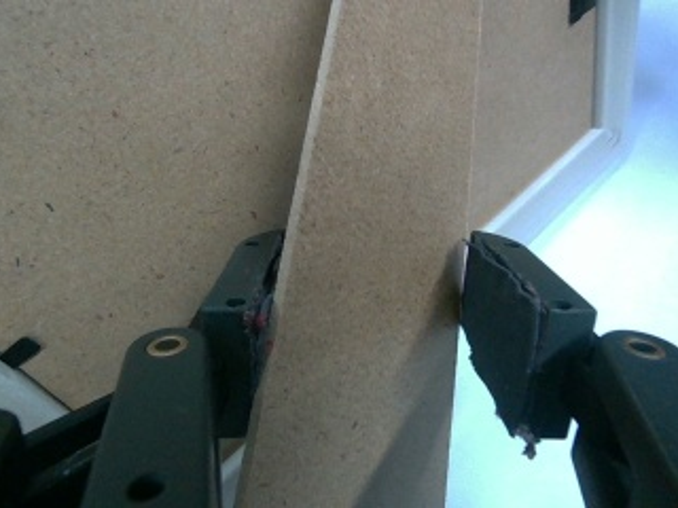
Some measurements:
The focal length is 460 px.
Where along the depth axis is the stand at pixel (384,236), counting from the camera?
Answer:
9.2 cm, roughly.
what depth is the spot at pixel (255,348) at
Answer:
Looks like 7.8 cm.
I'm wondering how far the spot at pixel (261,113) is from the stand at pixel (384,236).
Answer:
I'd say 6.3 cm.
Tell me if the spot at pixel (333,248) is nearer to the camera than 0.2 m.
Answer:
Yep.
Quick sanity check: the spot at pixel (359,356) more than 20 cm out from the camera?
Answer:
Nope.
